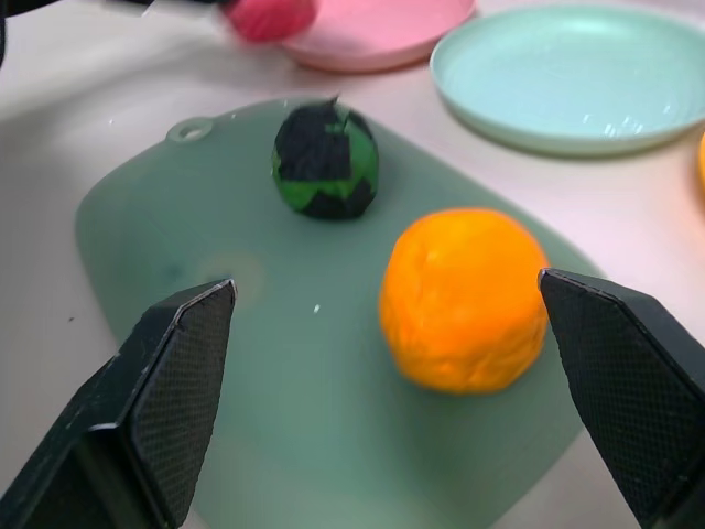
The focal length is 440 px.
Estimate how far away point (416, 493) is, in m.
0.151
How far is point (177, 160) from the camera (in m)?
0.307
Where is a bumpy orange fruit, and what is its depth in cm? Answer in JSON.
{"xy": [464, 319], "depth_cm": 14.1}
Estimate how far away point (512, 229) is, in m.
0.158
